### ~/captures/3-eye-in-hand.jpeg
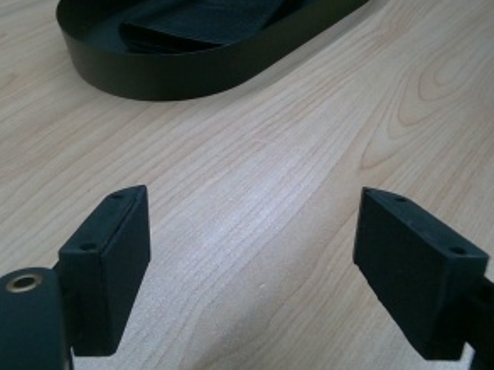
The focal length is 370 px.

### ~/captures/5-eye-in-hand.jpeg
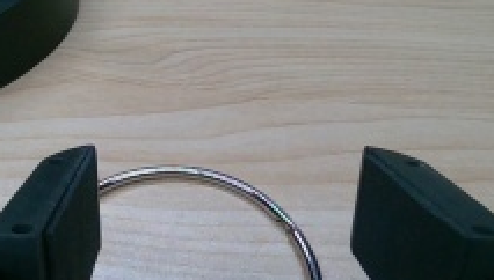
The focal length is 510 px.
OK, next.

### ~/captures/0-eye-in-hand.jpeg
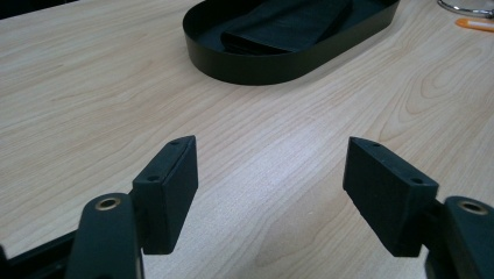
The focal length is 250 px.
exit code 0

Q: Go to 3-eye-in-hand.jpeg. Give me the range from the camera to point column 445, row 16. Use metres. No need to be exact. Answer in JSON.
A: {"answer_m": 0.31}
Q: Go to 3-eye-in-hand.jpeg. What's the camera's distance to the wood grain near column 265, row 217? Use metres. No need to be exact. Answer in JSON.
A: {"answer_m": 0.17}
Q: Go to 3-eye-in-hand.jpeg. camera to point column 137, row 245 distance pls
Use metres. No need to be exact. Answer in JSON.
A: {"answer_m": 0.09}
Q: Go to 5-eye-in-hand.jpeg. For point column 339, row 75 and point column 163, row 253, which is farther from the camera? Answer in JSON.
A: {"answer": "point column 339, row 75"}
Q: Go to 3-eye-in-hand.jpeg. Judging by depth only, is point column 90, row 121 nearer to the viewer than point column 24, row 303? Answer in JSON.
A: {"answer": false}
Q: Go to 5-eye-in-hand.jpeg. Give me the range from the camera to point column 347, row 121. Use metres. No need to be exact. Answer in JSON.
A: {"answer_m": 0.19}
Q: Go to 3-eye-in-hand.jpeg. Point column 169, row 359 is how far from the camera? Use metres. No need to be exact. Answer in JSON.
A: {"answer_m": 0.13}
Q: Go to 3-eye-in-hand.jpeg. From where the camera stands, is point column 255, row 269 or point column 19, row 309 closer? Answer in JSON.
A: {"answer": "point column 19, row 309"}
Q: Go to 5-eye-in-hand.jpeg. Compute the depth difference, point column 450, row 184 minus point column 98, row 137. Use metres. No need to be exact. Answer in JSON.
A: {"answer_m": -0.09}
